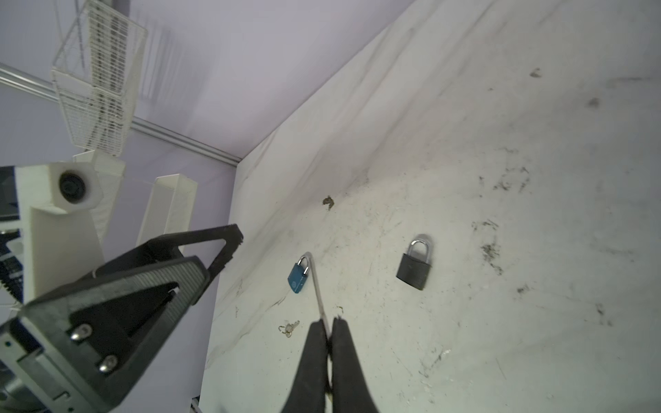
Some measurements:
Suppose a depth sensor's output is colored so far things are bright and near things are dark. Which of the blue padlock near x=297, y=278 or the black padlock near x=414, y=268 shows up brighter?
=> The blue padlock
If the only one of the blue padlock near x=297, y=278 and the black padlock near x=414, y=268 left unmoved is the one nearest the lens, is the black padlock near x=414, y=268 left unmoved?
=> Yes
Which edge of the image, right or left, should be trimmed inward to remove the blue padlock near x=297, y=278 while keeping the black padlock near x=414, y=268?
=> Left
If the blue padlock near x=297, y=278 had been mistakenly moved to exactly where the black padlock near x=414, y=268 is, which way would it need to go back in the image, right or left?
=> Left
